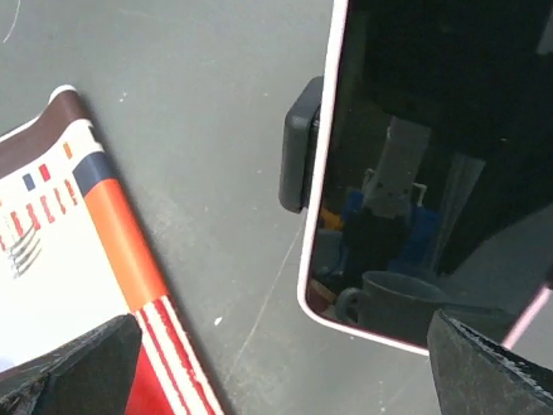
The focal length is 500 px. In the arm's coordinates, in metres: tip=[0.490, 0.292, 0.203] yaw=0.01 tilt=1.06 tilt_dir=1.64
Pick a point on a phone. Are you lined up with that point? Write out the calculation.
Phone: at (505, 90)
Where the gripper would land if lowered straight down: (316, 340)
Error right in the picture ≈ 0.053 m
Error up in the picture ≈ 0.048 m
Picture right, in the arm's axes = (cos(yaw), sin(yaw)) = (cos(0.01), sin(0.01)) = (1.000, 0.010)
Picture up, in the arm's axes = (-sin(yaw), cos(yaw)) = (-0.010, 1.000)
Move = error right × picture right + error up × picture up = 0.053 × (1.000, 0.010) + 0.048 × (-0.010, 1.000) = (0.053, 0.049) m
New position = tip + move = (0.490, 0.292) + (0.053, 0.049) = (0.543, 0.341) m
Length of the move = √(0.053² + 0.049²) = 0.072 m
Lined up (within 0.02 m)? 0.072 ≥ 0.02, so no
